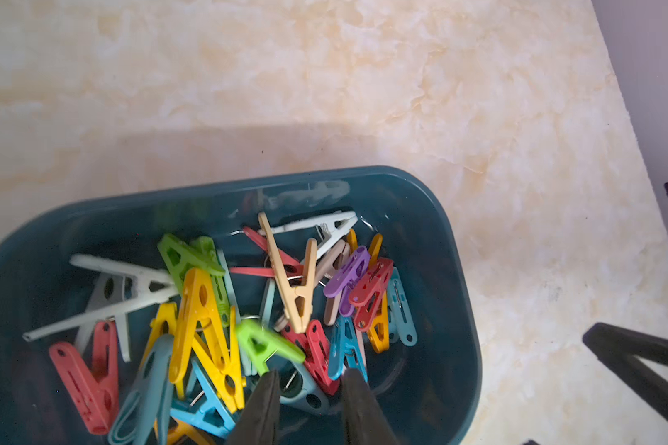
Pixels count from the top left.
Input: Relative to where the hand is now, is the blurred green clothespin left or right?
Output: Left.
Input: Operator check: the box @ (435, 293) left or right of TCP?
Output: Right.
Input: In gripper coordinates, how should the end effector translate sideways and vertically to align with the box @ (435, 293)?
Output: Right 0.097m / down 0.043m.
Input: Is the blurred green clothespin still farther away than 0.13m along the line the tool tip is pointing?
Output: No.
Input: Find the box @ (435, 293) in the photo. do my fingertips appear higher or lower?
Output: Lower.
